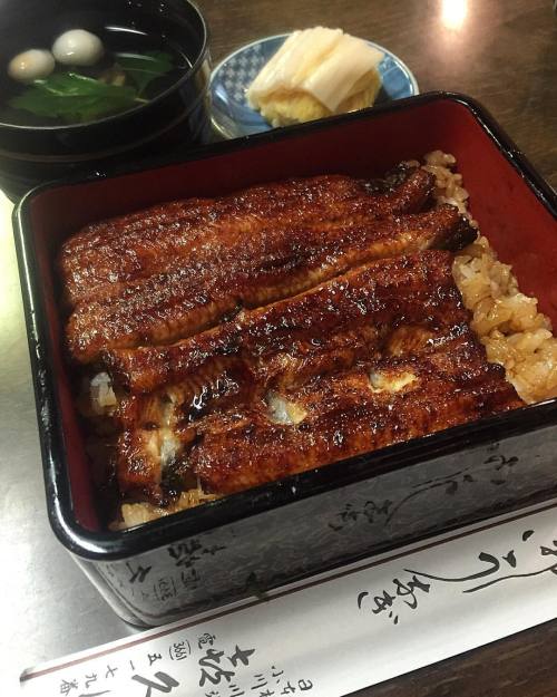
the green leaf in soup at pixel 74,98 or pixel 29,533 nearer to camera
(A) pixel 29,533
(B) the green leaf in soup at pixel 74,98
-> A
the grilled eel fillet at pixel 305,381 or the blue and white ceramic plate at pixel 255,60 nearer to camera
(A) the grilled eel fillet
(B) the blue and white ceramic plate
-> A
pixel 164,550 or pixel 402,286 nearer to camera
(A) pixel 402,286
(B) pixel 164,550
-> B
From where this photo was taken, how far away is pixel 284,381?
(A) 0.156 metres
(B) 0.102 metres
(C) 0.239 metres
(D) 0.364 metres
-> D
